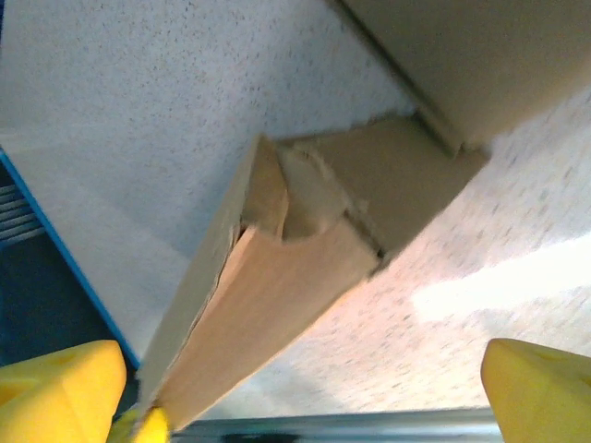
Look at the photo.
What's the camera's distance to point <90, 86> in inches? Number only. 18
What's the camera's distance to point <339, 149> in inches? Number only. 5
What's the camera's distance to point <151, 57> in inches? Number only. 15
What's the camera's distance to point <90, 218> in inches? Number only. 24
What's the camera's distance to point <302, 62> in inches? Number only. 11
